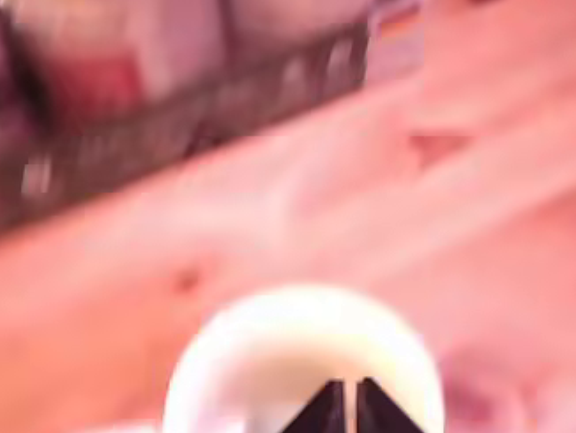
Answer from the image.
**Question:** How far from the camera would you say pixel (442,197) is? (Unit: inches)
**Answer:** Approximately 15.7 in.

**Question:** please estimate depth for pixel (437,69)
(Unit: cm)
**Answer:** Pixel (437,69) sits about 45.7 cm away.

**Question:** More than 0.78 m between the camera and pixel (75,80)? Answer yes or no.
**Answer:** No.

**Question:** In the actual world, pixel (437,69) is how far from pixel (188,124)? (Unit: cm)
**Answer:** They're about 15.2 cm apart.

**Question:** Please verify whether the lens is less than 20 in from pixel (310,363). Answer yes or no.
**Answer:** Yes.

